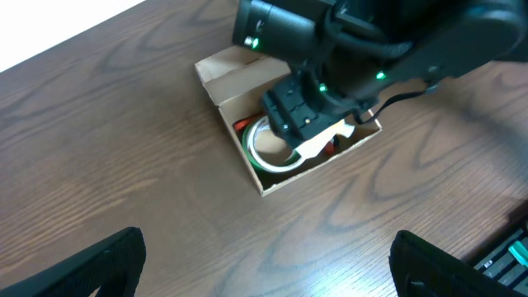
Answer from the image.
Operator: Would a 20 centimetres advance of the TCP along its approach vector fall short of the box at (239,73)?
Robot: yep
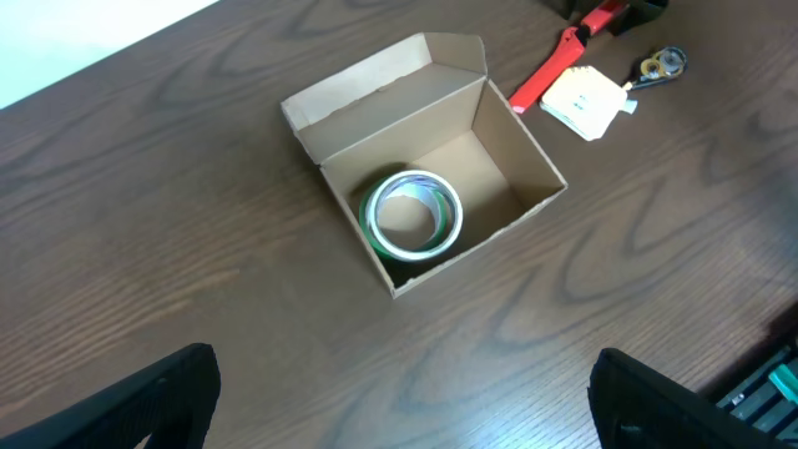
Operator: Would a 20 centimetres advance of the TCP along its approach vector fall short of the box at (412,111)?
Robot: yep
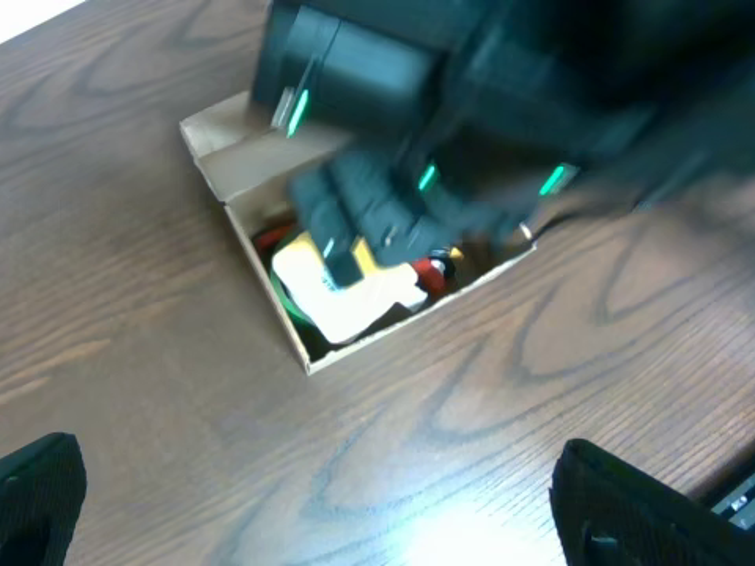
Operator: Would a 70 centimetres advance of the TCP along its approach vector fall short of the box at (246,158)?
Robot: nope
